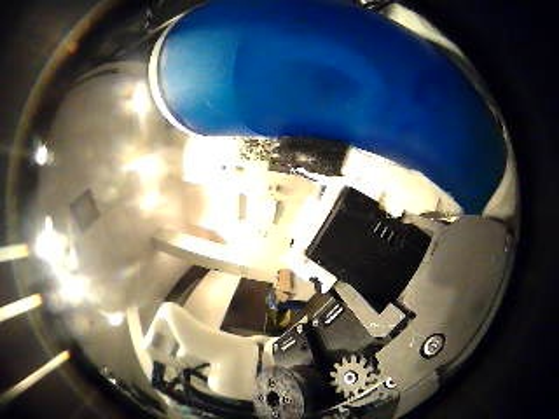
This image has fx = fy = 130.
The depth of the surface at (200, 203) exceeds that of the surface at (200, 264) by 0.42m.
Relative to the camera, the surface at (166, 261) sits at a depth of 2.67m.
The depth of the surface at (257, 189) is 2.90m.
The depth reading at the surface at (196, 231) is 3.30m.
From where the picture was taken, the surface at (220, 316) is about 2.53m away.
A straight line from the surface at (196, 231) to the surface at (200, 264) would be 1.07m long.
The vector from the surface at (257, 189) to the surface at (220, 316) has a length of 3.33m.
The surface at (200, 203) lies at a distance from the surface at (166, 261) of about 1.87m.
